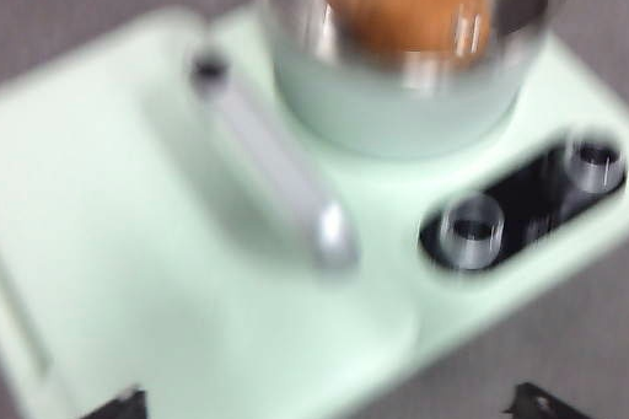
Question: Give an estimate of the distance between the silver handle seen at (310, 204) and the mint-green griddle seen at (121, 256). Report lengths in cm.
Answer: Around 10.6 cm.

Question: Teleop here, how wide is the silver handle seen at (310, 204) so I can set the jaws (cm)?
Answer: Around 2.2 cm.

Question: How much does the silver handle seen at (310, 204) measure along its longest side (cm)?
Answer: Around 13.0 cm.

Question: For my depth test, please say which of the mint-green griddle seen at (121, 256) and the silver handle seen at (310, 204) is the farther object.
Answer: The mint-green griddle.

